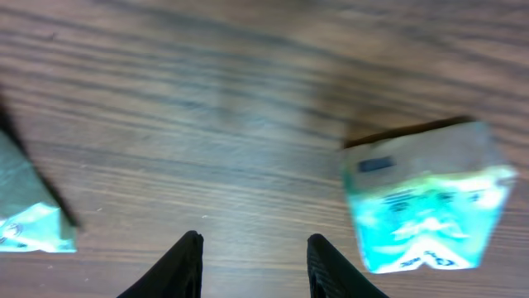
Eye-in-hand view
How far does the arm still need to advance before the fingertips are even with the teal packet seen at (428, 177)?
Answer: 0.9 cm
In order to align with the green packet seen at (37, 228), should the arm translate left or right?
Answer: Left
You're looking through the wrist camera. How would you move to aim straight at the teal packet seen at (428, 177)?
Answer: 5.9 cm to the right / 2.3 cm up
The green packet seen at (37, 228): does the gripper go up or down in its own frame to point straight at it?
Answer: Down
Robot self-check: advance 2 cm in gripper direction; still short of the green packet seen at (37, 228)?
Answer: Yes
